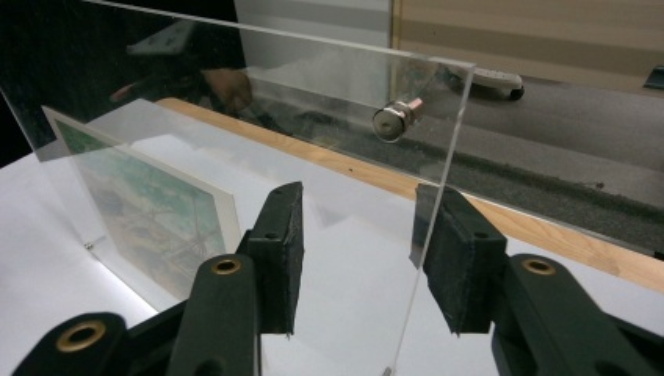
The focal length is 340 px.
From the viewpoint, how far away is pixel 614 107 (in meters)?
1.505

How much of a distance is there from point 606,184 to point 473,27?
71.6 centimetres

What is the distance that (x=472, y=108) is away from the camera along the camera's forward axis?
159.2cm

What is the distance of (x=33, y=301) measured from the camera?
1.023 ft

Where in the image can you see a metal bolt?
(395, 118)

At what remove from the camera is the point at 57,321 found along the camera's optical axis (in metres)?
0.295

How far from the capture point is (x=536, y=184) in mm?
1210

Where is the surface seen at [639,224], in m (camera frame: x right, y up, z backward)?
(0.960, -0.116, -1.053)

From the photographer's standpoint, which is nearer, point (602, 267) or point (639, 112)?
point (602, 267)

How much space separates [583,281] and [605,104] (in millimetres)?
1680

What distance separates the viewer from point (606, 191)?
1.157 m

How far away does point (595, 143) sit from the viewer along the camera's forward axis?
52.80 inches

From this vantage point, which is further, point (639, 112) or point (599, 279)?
point (639, 112)

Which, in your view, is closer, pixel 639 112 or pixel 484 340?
pixel 484 340

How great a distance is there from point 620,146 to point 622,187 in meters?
0.249

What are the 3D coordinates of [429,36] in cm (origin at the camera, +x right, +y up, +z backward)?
(36.3, 55.6, -125.0)

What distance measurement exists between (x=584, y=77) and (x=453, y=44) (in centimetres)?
42.6

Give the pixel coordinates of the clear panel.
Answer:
[237, 102]

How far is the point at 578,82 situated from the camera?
1071mm
